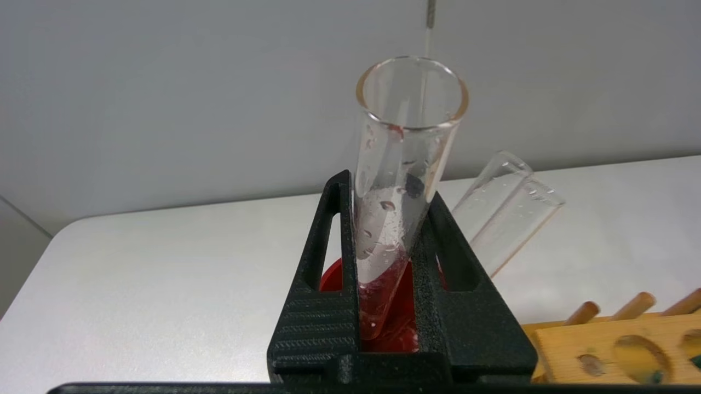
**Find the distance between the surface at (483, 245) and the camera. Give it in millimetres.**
151 millimeters

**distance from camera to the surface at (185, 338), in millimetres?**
276 millimeters

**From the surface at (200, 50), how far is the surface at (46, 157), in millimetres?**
191 millimeters

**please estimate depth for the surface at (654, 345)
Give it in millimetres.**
161 millimeters

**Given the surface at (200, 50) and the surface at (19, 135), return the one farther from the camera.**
the surface at (19, 135)

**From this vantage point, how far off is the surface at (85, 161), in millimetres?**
324 millimeters

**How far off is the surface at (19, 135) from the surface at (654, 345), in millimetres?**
460 millimeters

